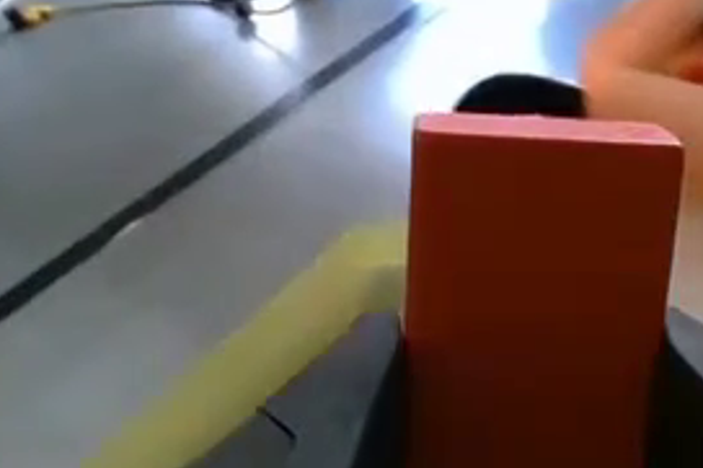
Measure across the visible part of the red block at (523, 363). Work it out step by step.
True size ~ 2.7 cm
Edges: (407, 353), (652, 374)
Size in pixels = sqrt((652 - 407)**2 + (374 - 353)**2) = 246 px
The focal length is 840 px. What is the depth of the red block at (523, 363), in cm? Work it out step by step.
Distance = focal length * true size / size in pixels = 840 * 2.7 / 246 = 9.2 cm
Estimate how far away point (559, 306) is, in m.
0.092
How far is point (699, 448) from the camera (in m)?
0.080
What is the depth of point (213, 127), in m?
2.161
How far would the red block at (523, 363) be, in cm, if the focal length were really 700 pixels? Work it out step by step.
Distance = focal length * true size / size in pixels = 700 * 2.7 / 246 = 7.7 cm
